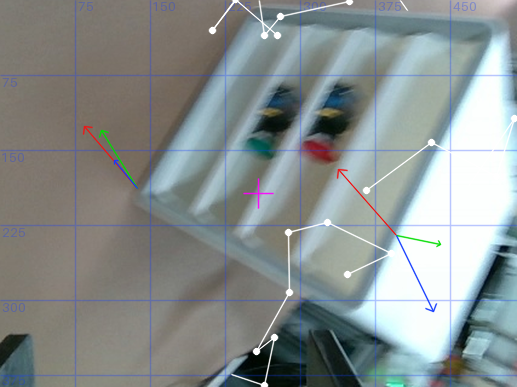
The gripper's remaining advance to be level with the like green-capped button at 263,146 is 34.6 cm.
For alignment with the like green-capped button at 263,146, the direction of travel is right.
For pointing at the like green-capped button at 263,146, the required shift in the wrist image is up.
